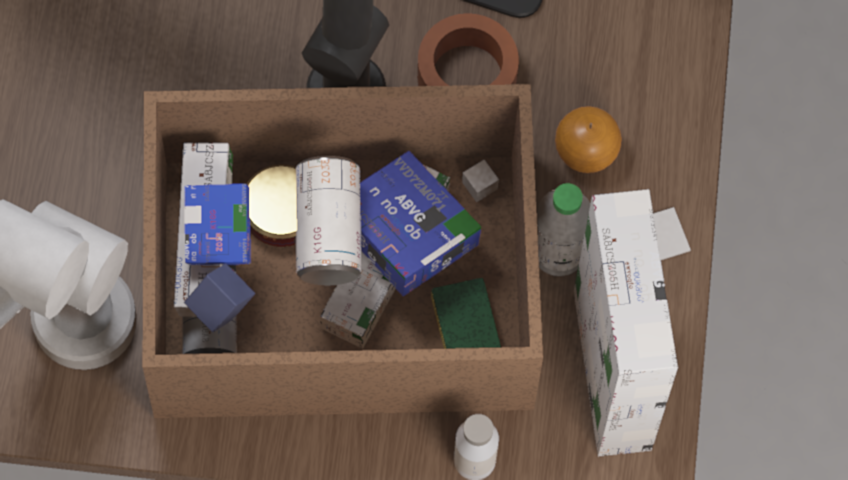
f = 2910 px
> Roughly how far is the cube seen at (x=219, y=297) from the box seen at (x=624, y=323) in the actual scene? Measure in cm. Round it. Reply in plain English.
Around 42cm.
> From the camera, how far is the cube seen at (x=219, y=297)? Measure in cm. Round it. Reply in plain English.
296cm.
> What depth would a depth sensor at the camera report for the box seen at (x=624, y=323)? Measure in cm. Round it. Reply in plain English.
It's 282cm away.
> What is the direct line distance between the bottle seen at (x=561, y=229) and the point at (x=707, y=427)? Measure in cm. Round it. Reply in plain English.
I'd say 92cm.
